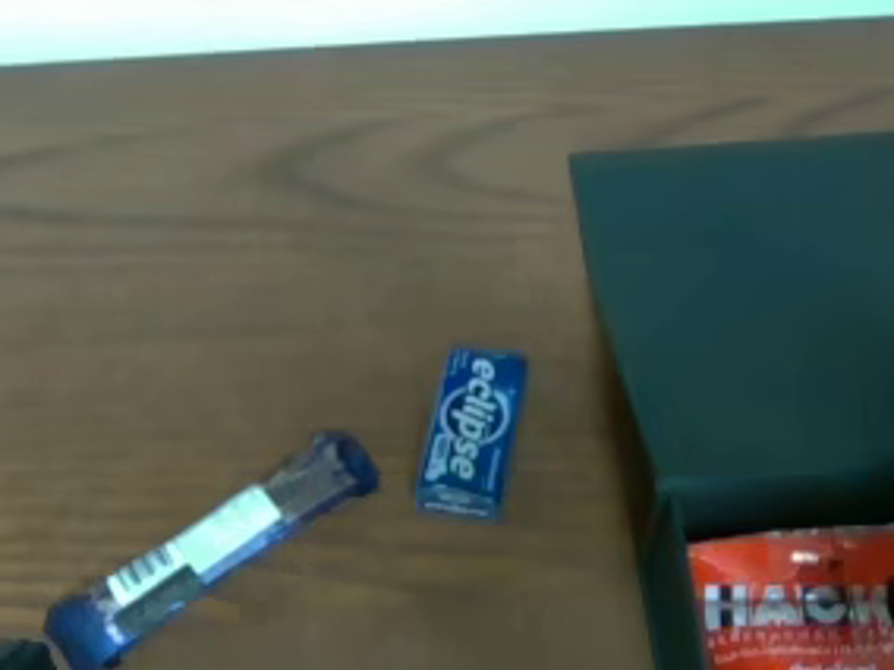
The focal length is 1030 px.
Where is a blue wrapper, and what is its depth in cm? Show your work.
Pixel: (464, 467)
Opposite edges: (456, 513), (486, 352)
Span in the image = √((486 − 456)² + (513 − 352)²) = 164 px
True span ≈ 7.8 cm
Depth = focal length × true span ÷ span in the image = 1030 × 7.8 ÷ 164 = 49.0 cm
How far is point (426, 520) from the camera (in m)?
0.462
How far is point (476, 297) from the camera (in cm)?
52.9
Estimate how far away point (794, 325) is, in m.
0.477
